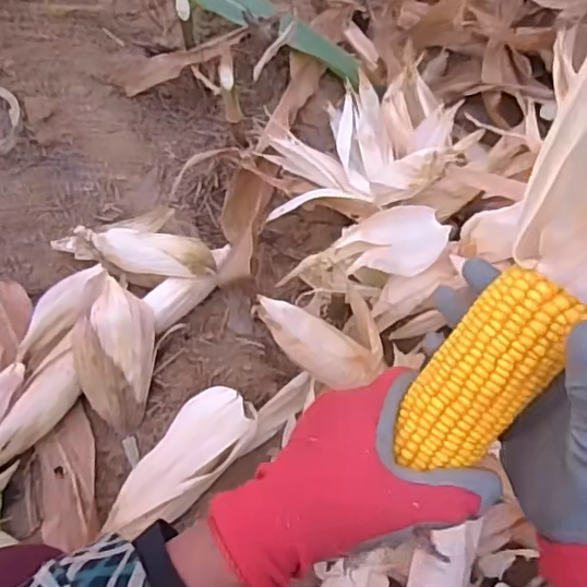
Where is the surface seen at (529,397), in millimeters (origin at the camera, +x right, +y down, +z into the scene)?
(112, 50, 299)

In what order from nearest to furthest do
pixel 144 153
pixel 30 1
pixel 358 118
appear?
pixel 358 118
pixel 144 153
pixel 30 1

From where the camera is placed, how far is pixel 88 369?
79.4cm

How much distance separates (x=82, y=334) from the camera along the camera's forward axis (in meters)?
0.800

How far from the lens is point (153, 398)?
82.3 centimetres

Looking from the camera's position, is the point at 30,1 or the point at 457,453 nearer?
the point at 457,453

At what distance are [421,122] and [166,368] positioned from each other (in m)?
0.490

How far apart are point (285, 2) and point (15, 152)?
0.572 meters

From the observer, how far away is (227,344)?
0.887 meters

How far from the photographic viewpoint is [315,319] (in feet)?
2.575

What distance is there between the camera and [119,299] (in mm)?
815

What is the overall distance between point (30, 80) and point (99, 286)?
50.3cm

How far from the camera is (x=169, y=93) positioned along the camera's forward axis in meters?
1.141

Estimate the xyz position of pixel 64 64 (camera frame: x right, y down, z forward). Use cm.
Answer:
(-41.3, -41.3, 113.6)

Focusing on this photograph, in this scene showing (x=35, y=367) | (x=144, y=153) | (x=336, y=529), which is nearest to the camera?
(x=336, y=529)

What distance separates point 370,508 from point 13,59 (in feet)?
3.696

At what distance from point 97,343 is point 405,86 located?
556 millimetres

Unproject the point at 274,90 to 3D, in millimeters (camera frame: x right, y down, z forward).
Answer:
(-33, -355, 1096)

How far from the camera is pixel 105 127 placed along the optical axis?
1.067m

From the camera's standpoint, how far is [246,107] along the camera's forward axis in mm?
1120

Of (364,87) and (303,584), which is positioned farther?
(364,87)

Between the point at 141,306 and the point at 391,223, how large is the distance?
1.125 ft

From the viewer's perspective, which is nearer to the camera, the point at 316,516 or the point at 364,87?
the point at 316,516
